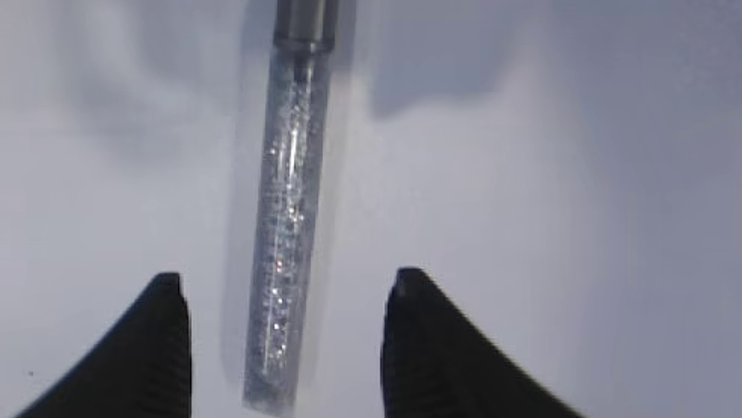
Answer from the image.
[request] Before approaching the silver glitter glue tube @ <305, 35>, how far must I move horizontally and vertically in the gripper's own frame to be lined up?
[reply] Right by 0.006 meters / up by 0.026 meters.
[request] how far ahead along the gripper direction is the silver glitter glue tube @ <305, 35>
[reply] 0.059 meters.
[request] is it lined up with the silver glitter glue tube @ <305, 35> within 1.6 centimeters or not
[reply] No.
